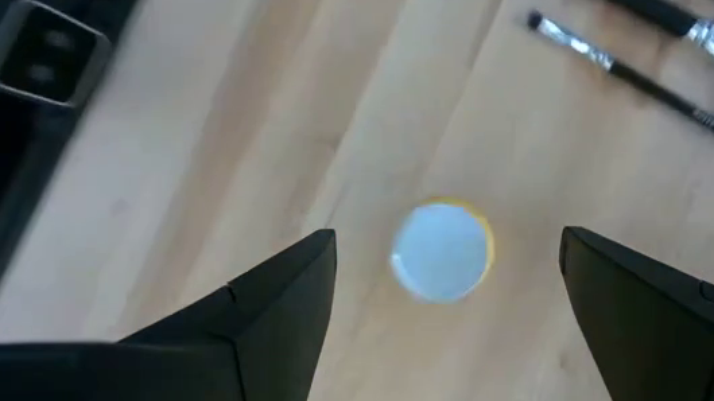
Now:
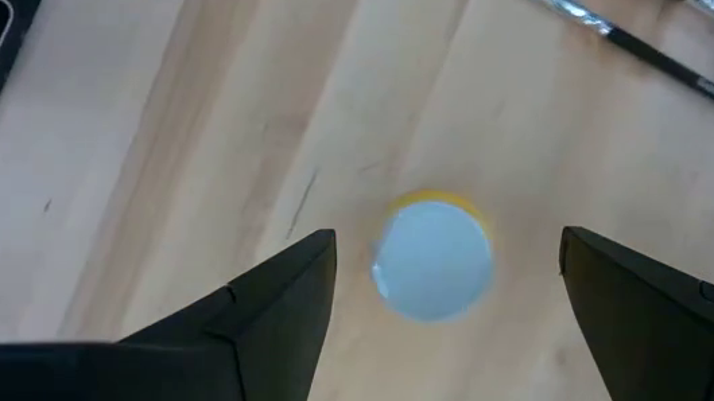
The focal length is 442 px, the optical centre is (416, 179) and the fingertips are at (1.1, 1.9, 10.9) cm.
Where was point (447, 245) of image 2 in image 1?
[453, 237]
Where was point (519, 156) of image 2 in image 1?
[528, 171]
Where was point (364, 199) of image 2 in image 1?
[390, 205]
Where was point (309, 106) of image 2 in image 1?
[344, 125]
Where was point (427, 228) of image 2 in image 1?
[438, 221]
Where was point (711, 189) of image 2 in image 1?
[708, 208]
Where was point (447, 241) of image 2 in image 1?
[454, 233]
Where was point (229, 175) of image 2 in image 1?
[272, 183]
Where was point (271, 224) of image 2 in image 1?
[306, 225]
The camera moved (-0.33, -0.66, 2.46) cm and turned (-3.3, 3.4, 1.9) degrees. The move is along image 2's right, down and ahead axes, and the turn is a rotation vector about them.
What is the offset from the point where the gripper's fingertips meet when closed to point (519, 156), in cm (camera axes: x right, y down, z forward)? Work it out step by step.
In image 1: (528, 171)
Lens distortion: small
With the camera's turn undone = (528, 171) rotated by (3.3, -3.4, -1.9) degrees = (500, 143)
Shift in x = 500 - 519 = -19 px
Pixels from centre = 500 - 416 = 84 px
Depth = (focal length * move right - pixels from centre * move ahead) / shift = (442 * (-0.33) - 84 * 2.46) / (-19) = (-145.86 - 206.64) / (-19) = -352.5 / (-19) = 18.6 cm
Right of the camera = (x - centre x) * depth / focal length = (519 - 416) * 18.6 / 442 = 4.3 cm
Down from the camera = (y - centre y) * depth / focal length = (156 - 179) * 18.6 / 442 = -1.0 cm
Offset = (right, down, depth) - fingertips = (4.3, -1.0, 18.6) - (1.1, 1.9, 10.9) = (3.2, -2.9, 7.7) cm
Between the fingers? no
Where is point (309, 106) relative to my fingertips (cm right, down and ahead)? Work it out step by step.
In image 1: (344, 125)
Lens distortion: small
With the camera's turn undone = (344, 125) rotated by (3.3, -3.4, -1.9) degrees = (314, 101)
Shift in x = 314 - 309 = 5 px, too small to triangulate
Estimated depth ~ 19.8 cm
Right of the camera = (x - centre x) * depth / focal length = (309 - 416) * 19.8 / 442 = -4.8 cm
Down from the camera = (y - centre y) * depth / focal length = (106 - 179) * 19.8 / 442 = -3.3 cm
Offset = (right, down, depth) - fingertips = (-4.8, -3.3, 19.8) - (1.1, 1.9, 10.9) = (-5.9, -5.2, 8.9) cm
Between the fingers? no
